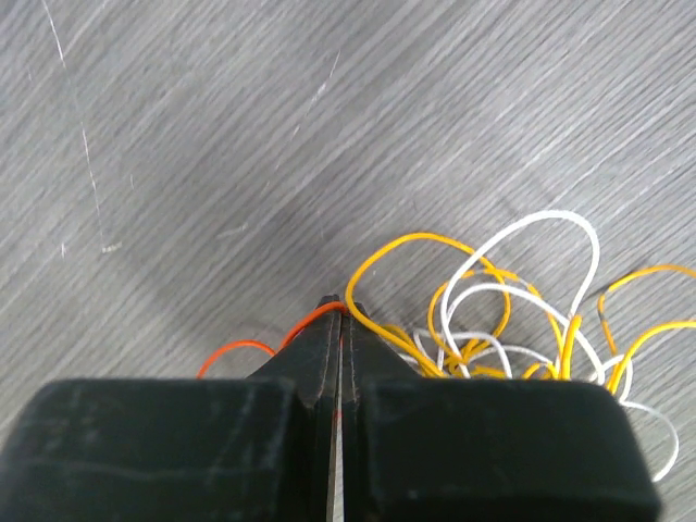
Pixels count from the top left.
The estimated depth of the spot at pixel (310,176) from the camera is 0.153 m.
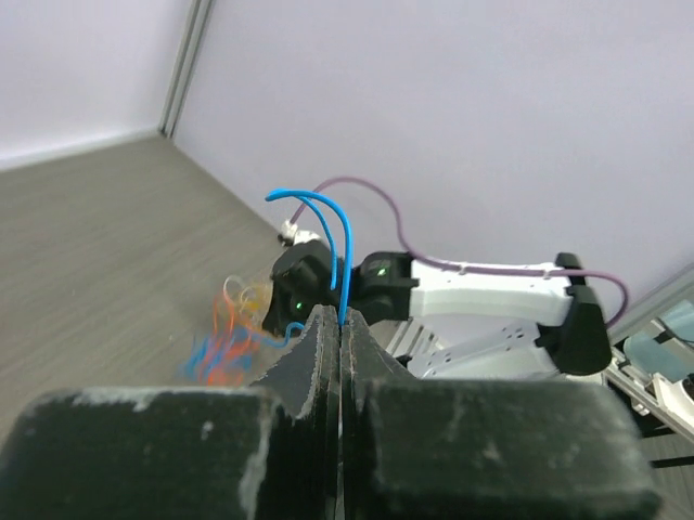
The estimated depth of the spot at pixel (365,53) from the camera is 0.766 m.
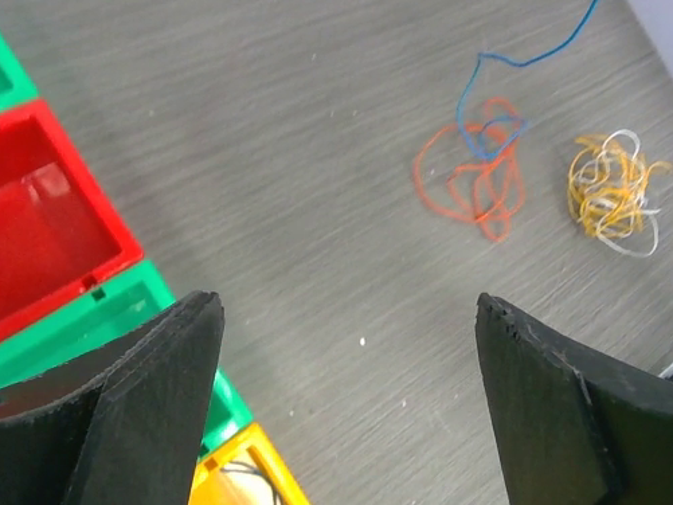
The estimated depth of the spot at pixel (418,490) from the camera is 0.428 m.
